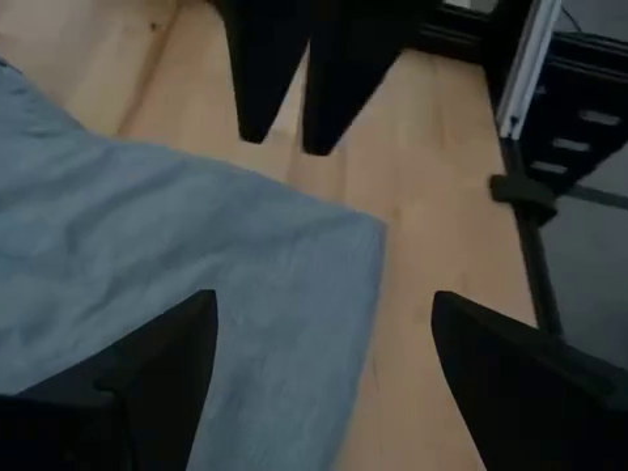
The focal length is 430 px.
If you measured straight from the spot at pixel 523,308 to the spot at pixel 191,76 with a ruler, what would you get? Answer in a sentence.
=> Measured in 3D, the distance from the spot at pixel 523,308 to the spot at pixel 191,76 is 33.3 cm.
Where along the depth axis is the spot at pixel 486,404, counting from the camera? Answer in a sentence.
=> Measured from the camera, the spot at pixel 486,404 is 8.5 cm away.
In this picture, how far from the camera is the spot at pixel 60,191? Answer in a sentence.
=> The spot at pixel 60,191 appears at a camera distance of 27.1 cm.
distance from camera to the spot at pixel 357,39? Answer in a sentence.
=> Looking through the camera, the spot at pixel 357,39 is about 14.2 cm away.
